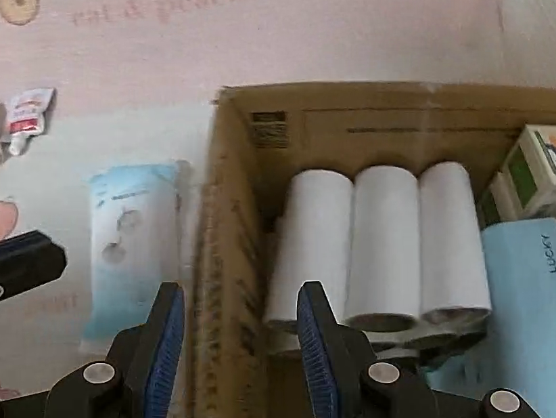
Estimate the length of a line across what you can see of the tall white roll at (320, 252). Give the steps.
Real size ~ 4.3 cm
Edge pixels: (277, 247), (348, 256)
Apparent size = sqrt((348 - 277)**2 + (256 - 247)**2) = 72 px
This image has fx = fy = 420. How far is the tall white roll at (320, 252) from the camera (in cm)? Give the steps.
Distance from the camera = focal length * real size / apparent size = 420 * 4.3 / 72 = 25.1 cm
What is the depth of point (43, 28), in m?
0.49
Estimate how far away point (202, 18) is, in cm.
48.4
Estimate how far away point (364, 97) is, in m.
0.24
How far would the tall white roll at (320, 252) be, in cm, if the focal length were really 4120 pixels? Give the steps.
Distance from the camera = focal length * real size / apparent size = 4120 * 4.3 / 72 = 246.1 cm
